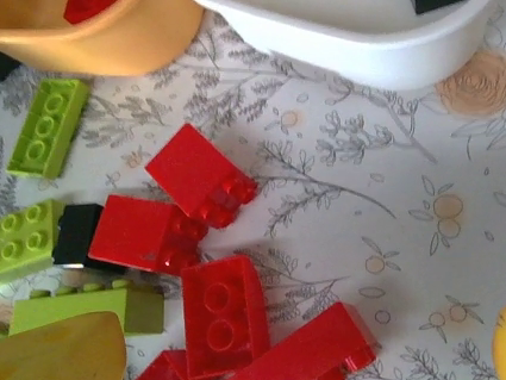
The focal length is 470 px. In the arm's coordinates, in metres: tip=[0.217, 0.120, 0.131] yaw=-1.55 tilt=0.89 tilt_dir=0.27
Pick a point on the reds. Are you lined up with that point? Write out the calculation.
Reds: pixel (223, 312)
Going straight down, the gripper lands at: (390, 345)
Error right in the image: about -0.068 m
Error up in the image: about 0.014 m
Image right, in the arm's axes = (cos(yaw), sin(yaw)) = (cos(-1.55), sin(-1.55)) = (0.021, -1.000)
Image up, in the arm's axes = (-sin(yaw), cos(yaw)) = (1.000, 0.021)
Move = error right * image right + error up * image up = -0.068 * (0.021, -1.000) + 0.014 * (1.000, 0.021) = (0.013, 0.068) m
Goal = tip + move = (0.217, 0.120) + (0.013, 0.068) = (0.230, 0.188) m
Length of the move = sqrt(0.013^2 + 0.068^2) = 0.069 m
Lined up (within 0.02 m)? 0.069 >= 0.02, so no
